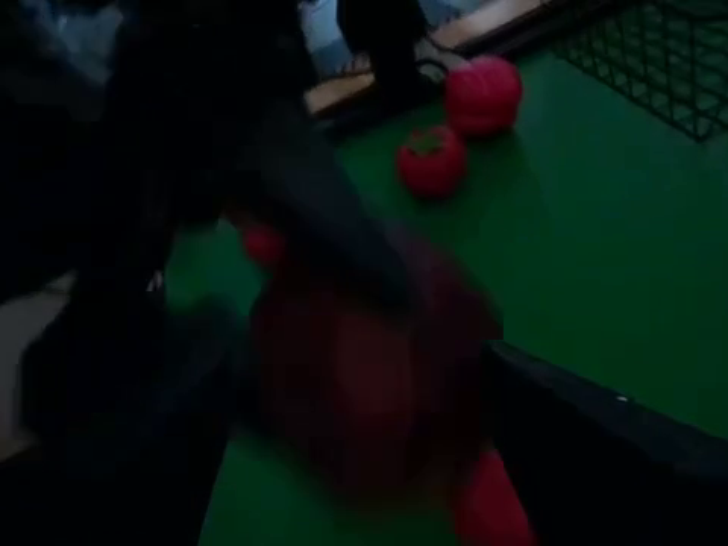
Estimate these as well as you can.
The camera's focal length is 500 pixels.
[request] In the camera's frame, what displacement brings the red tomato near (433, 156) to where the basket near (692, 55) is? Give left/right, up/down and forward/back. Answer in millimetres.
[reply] right by 277; up by 115; forward by 40
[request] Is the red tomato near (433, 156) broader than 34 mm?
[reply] Yep.
